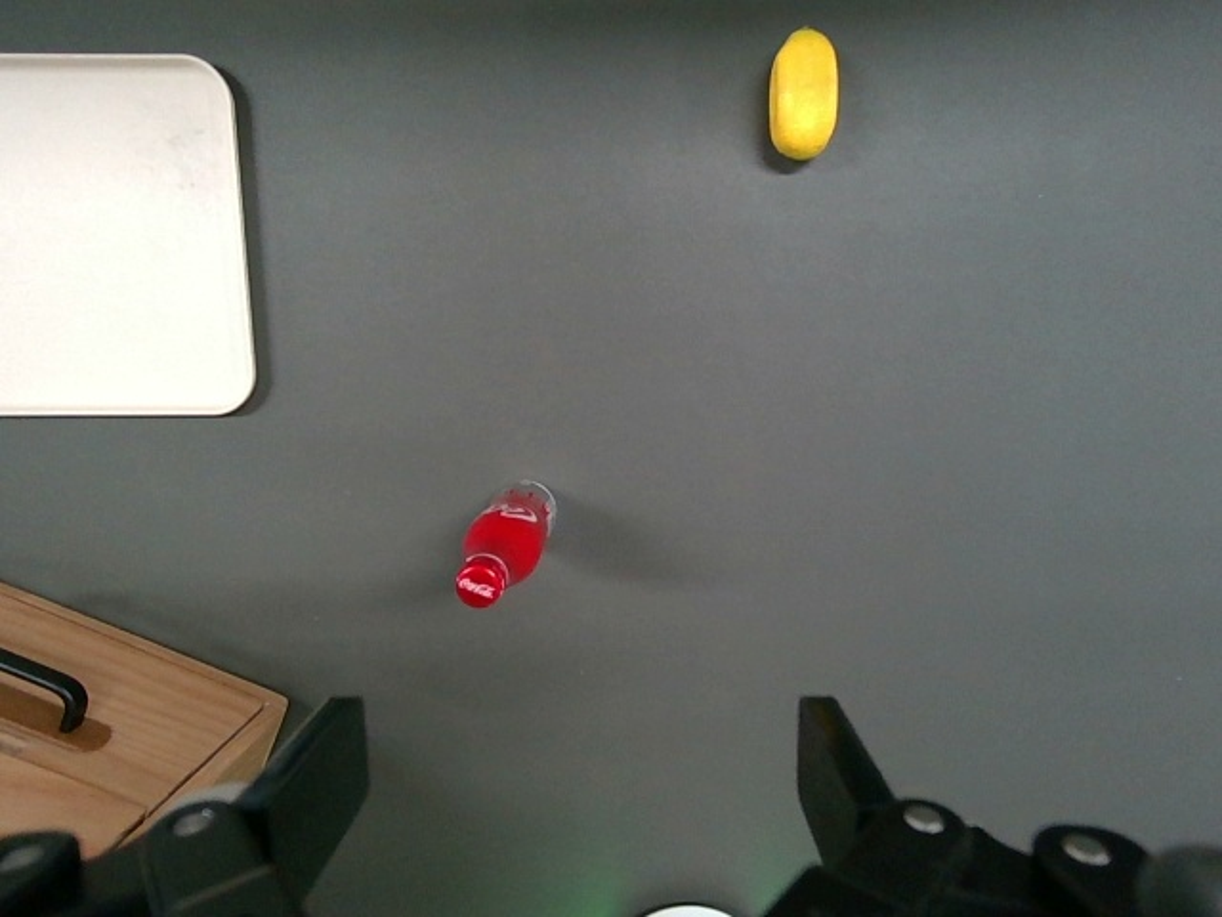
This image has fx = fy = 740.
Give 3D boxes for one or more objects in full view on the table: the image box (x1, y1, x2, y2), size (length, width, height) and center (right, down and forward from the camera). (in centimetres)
red soda bottle: [454, 481, 556, 608], [5.0, 4.3, 17.1], [-6.9, 5.0, 52.1] cm

